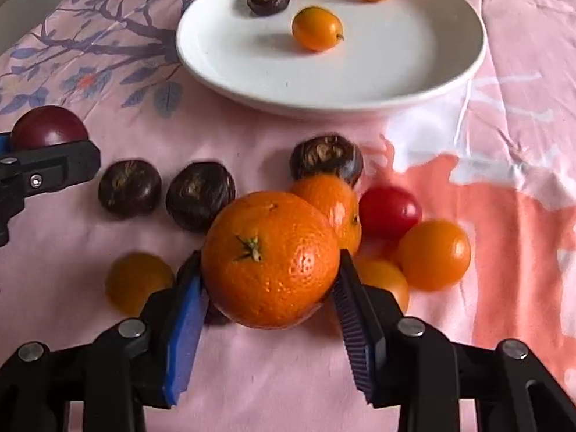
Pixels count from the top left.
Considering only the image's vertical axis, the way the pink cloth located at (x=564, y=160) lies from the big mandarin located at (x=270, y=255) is up.
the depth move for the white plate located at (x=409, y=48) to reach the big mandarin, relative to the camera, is closer
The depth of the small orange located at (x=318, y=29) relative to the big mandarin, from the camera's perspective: farther.
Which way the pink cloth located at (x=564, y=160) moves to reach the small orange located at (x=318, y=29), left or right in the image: left.
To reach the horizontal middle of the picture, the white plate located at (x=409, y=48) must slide left.
